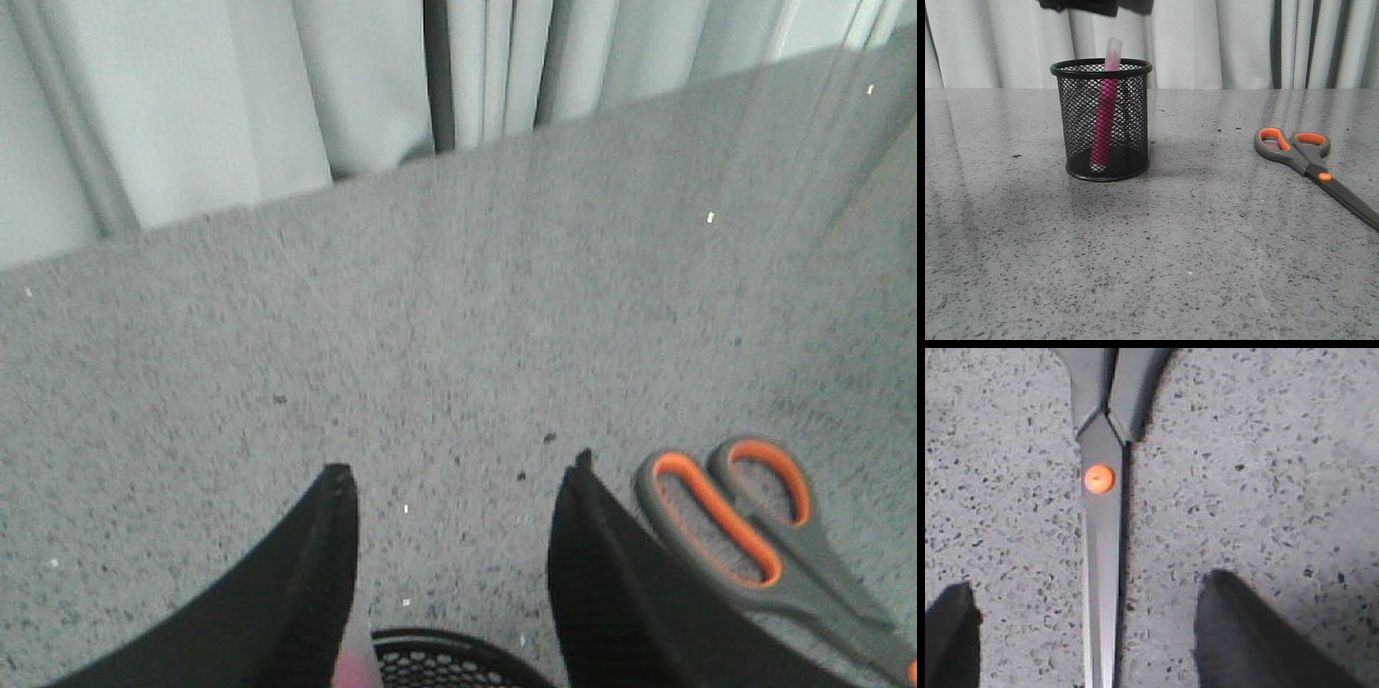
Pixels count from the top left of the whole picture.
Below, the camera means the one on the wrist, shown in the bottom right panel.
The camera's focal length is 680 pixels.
fingertips to the scissors at pixel (1120, 362) along approach axis: 0.13 meters
required lateral move for the scissors at pixel (1120, 362): right
